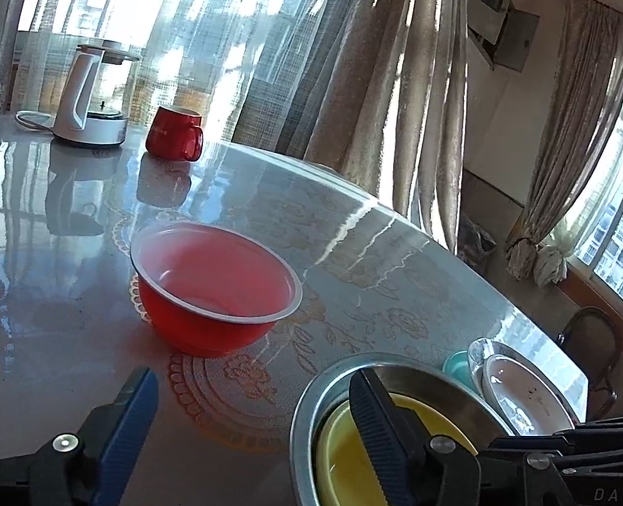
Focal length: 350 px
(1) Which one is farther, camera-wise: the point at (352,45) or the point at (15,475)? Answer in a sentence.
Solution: My answer is the point at (352,45).
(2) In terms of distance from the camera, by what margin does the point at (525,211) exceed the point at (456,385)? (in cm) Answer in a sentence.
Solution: I'd say 183.4cm.
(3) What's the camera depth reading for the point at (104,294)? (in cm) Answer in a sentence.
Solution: It's 22.0cm away.
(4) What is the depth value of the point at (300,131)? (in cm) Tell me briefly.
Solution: Estimated at 124.3cm.
